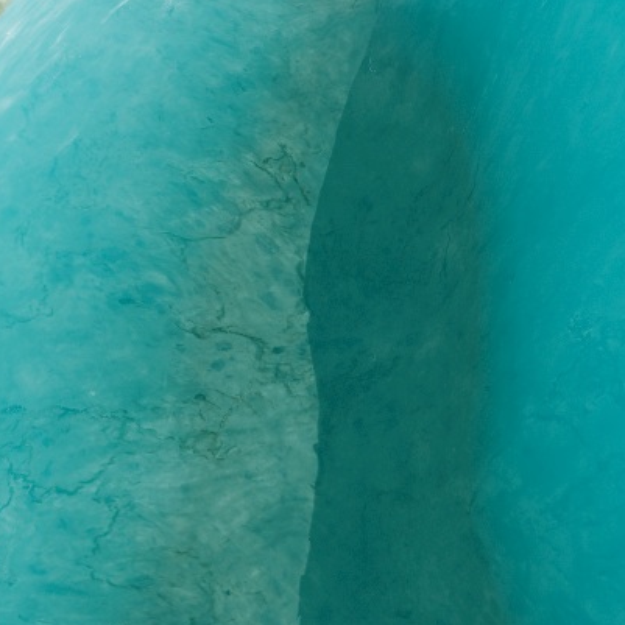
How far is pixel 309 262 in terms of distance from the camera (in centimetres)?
1131

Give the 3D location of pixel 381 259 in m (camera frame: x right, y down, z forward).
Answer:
(1.44, -1.22, 11.07)

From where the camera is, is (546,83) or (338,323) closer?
(546,83)

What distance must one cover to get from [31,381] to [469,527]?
6.84 m

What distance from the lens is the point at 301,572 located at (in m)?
8.81

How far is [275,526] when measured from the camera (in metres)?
8.96

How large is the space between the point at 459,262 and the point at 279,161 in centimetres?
480

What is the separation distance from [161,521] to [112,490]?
36.2 inches

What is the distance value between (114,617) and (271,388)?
423 centimetres

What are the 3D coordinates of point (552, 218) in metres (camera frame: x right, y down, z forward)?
(2.50, -1.03, 5.51)

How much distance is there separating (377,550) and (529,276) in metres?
5.12

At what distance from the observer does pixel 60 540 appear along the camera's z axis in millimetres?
7320

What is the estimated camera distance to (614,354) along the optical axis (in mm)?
4297

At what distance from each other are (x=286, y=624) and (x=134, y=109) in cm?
984

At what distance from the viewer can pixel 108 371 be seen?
8.61 m

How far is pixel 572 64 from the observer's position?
5347 millimetres

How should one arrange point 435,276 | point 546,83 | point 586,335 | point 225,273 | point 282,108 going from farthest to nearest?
point 282,108, point 225,273, point 435,276, point 546,83, point 586,335

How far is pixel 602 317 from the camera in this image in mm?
4420

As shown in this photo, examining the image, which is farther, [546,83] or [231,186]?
[231,186]

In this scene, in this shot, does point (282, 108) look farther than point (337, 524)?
Yes

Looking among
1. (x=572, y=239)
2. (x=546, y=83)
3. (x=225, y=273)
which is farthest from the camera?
(x=225, y=273)

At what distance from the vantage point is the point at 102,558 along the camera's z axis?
7.59m

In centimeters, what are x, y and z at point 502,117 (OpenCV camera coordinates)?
(261, -275, 699)
